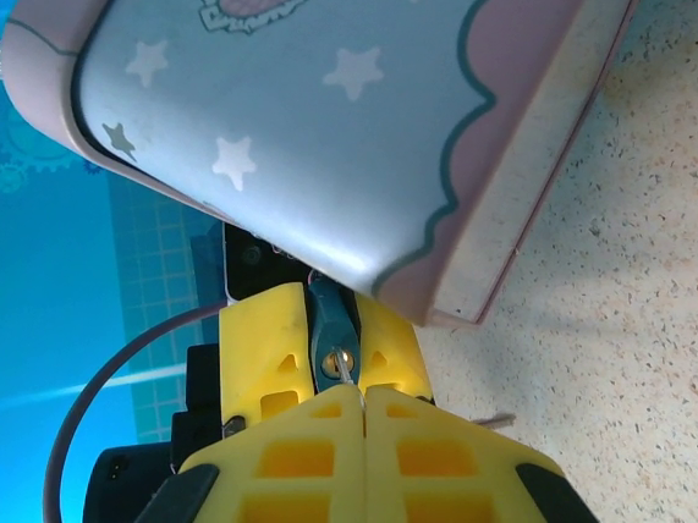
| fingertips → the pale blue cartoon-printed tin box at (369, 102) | 6.3 cm |
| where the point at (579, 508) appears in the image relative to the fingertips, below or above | below |
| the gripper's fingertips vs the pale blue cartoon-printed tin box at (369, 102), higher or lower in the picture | lower |
